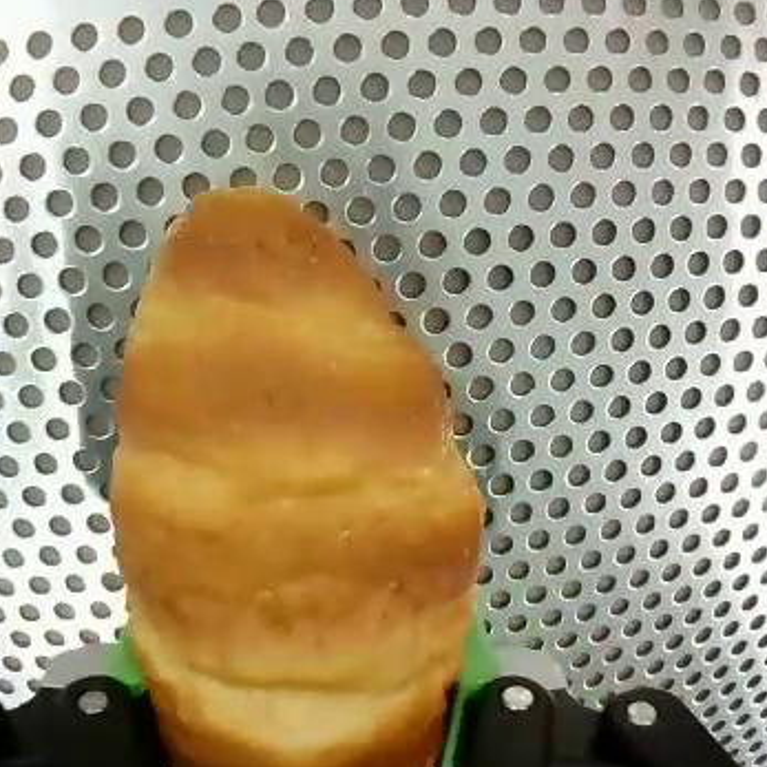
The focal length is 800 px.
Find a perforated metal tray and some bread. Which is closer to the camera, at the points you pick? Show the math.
Perforated metal tray: at (642, 116), depth ≈ 13.2 cm
Bread: at (297, 502), depth ≈ 9.5 cm
Depths: 9.5 < 13.2
Closer: bread
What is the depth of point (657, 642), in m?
0.170
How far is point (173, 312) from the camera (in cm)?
10.2
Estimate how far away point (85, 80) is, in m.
0.127
